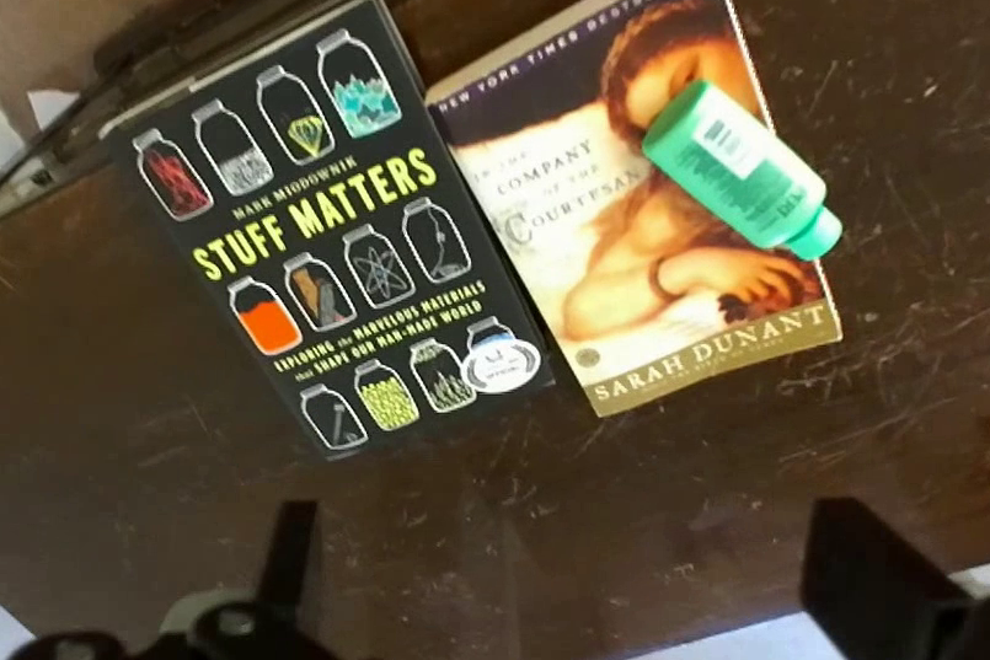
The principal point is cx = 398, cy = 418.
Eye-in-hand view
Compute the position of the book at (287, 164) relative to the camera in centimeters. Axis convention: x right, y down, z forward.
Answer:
(-5.3, -12.0, 42.2)
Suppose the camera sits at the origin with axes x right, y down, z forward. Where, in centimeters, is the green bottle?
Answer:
(13.3, -11.5, 38.3)
